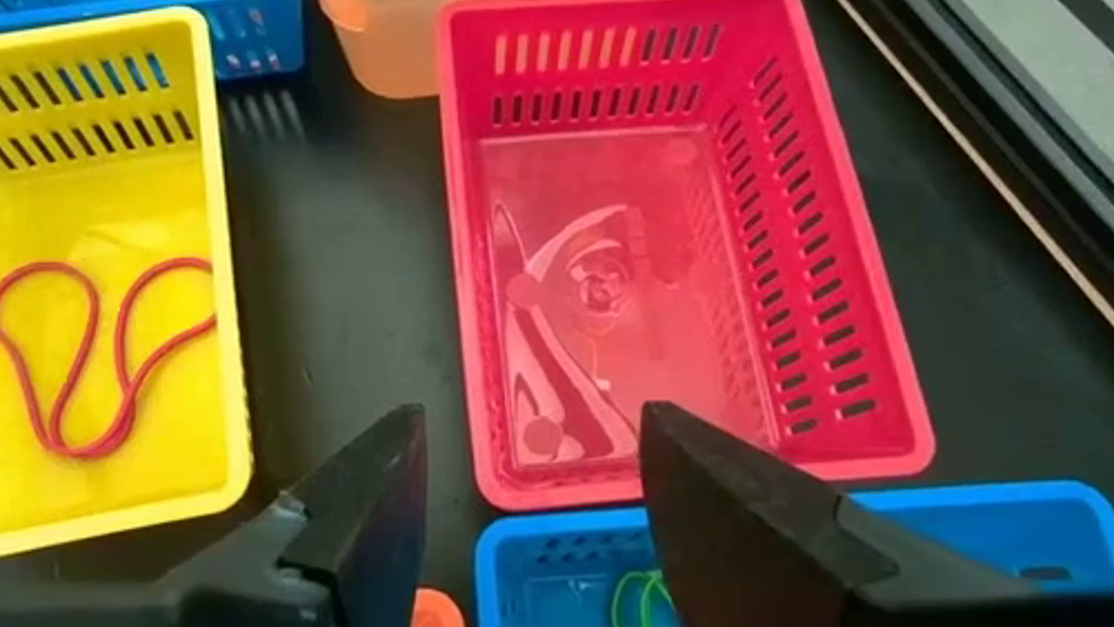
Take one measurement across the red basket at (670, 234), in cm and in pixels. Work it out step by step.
Physical size ≈ 11.4 cm
Edges: (454, 259), (868, 219)
Size in the image = sqrt((868 - 454)^2 + (259 - 219)^2) = 416 px
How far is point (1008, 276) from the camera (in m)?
0.255
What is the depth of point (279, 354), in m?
0.244
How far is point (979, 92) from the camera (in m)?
0.264
